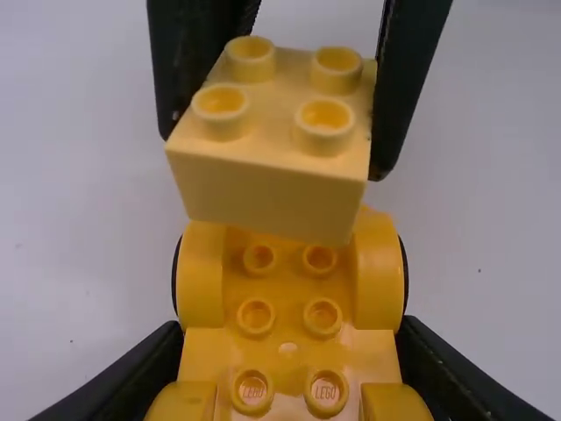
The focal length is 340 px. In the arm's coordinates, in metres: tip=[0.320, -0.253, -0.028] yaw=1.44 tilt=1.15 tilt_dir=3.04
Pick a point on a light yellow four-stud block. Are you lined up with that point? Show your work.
Light yellow four-stud block: at (272, 174)
Spot straight below the gripper: (289, 338)
Offset right in the picture ≈ 0.001 m
Offset up in the picture ≈ 0.005 m
Picture right, in the arm's axes = (cos(yaw), sin(yaw)) = (cos(1.44), sin(1.44)) = (0.130, 0.991)
Picture up, in the arm's axes = (-sin(yaw), cos(yaw)) = (-0.991, 0.130)
Move = offset right · picture right + offset up · picture up = 0.001 · (0.130, 0.991) + 0.005 · (-0.991, 0.130) = (-0.005, 0.002) m
Goal = tip + move = (0.320, -0.253) + (-0.005, 0.002) = (0.315, -0.251) m
Distance to move = √((-0.005)² + 0.002²) = 0.005 m
Lined up (within 0.02 m)? 0.005 < 0.02, so yes
